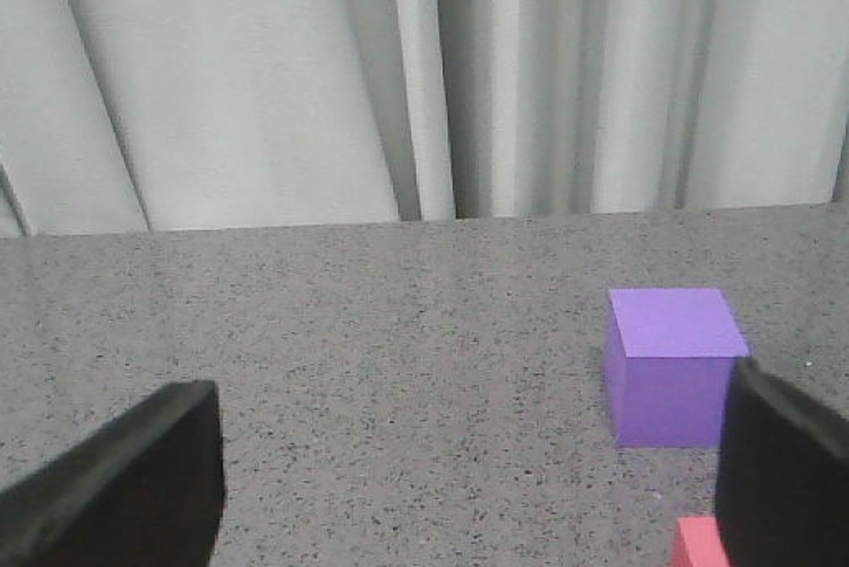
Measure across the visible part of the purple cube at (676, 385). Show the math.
True size ≈ 8.3 cm
Edge pixels: (675, 444), (678, 287)
Apparent size = √((678 − 675)² + (444 − 287)²) = 157 px
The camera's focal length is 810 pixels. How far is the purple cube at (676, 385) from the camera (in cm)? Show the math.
Depth = focal length × true size ÷ apparent size = 810 × 8.3 ÷ 157 = 42.8 cm
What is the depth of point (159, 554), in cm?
8.7
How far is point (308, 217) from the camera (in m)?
0.645
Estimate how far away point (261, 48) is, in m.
0.581
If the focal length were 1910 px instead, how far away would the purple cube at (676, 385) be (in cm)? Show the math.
Depth = focal length × true size ÷ apparent size = 1910 × 8.3 ÷ 157 = 101.0 cm
